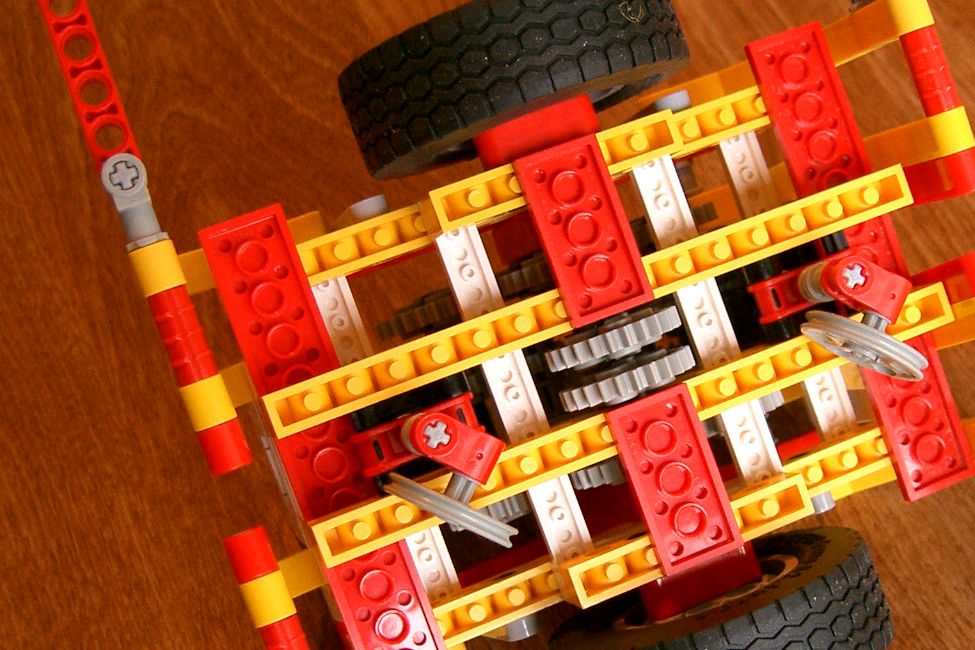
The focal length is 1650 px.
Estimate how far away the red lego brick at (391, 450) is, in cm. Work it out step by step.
Opposite edges: (359, 456), (474, 412)
Physical size ≈ 2.2 cm
Size in pixels = √((474 − 359)² + (456 − 412)²) = 123 px
Distance from the camera = focal length × physical size / size in pixels = 1650 × 2.2 / 123 = 29.5 cm
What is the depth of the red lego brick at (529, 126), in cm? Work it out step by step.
Opposite edges: (477, 152), (595, 110)
Physical size ≈ 2.3 cm
Size in pixels = √((595 − 477)² + (152 − 110)²) = 125 px
Distance from the camera = focal length × physical size / size in pixels = 1650 × 2.3 / 125 = 30.4 cm
